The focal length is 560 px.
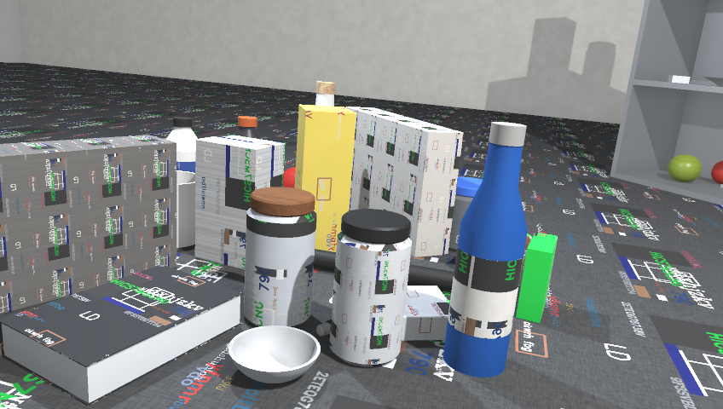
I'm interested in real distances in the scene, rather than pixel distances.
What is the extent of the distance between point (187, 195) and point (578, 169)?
1.263 meters

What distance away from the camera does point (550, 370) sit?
54.5 centimetres

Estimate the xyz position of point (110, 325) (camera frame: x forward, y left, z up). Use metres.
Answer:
(0.490, 0.218, -0.105)

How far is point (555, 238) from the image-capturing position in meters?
0.673

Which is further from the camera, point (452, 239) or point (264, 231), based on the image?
point (452, 239)

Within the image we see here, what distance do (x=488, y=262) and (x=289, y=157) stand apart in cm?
106.1

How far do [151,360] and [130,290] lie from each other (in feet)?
0.326

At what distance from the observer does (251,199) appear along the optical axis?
55.8cm

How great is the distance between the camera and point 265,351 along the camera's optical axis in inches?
20.60

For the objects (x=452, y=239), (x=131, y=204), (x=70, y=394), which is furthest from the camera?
(x=452, y=239)

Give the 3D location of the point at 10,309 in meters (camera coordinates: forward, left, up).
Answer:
(0.568, 0.353, -0.106)

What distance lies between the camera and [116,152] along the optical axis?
0.617 m

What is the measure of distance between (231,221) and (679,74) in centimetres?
146.2

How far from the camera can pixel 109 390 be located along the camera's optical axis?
45.3 cm

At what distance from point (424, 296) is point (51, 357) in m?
0.362

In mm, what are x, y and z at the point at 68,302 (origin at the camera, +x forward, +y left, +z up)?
(523, 272, -91)

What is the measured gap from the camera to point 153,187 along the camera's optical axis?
2.168ft

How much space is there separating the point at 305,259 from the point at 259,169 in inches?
6.90

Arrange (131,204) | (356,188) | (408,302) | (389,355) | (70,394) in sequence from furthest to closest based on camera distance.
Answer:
(356,188) → (131,204) → (408,302) → (389,355) → (70,394)

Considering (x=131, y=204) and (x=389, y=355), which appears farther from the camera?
(x=131, y=204)

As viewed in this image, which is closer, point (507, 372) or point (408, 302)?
point (507, 372)

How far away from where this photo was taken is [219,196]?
715 mm

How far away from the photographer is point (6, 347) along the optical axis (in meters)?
0.488
